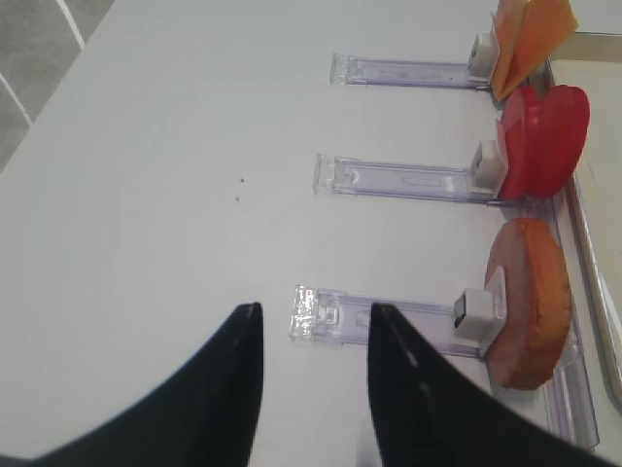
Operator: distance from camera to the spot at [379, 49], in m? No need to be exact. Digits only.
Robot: 0.47
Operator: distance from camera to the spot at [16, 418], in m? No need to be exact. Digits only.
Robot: 0.29
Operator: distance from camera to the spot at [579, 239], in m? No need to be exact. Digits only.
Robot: 0.31
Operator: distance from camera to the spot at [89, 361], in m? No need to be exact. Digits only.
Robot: 0.30
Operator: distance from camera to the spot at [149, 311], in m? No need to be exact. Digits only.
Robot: 0.32
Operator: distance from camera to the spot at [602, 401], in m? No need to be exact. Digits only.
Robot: 0.26
